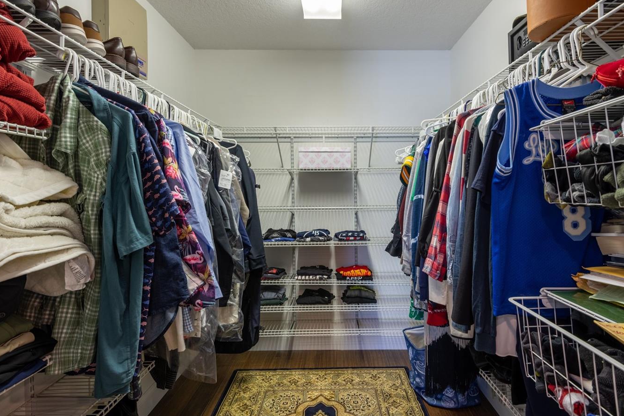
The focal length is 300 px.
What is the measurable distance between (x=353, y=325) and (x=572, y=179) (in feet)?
6.97

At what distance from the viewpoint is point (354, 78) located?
2768 millimetres

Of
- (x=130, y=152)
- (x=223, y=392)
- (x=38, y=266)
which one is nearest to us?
(x=38, y=266)

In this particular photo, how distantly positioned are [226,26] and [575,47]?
2.25 meters

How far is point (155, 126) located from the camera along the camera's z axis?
1.11 metres

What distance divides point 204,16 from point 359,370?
286 centimetres

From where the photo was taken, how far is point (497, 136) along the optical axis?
106 cm

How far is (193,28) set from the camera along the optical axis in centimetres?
242

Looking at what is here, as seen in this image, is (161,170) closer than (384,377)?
Yes

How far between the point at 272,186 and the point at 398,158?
1.11 meters

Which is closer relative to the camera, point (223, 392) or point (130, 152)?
point (130, 152)

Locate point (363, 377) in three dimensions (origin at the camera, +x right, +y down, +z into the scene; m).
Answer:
(0.36, 1.20, 2.13)

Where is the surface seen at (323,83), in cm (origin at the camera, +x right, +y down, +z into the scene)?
(10, -112, 276)

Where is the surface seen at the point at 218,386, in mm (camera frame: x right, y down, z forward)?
(-651, 1234, 2044)

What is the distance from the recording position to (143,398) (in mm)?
1745

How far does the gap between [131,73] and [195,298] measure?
1141 mm

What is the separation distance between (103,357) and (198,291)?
0.36 meters

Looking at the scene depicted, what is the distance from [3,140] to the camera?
77 centimetres

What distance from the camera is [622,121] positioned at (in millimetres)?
675

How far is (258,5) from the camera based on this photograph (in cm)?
215

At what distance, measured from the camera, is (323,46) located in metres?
2.71

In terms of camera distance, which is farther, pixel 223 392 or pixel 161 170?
pixel 223 392

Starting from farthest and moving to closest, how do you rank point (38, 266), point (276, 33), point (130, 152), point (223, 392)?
point (276, 33)
point (223, 392)
point (130, 152)
point (38, 266)
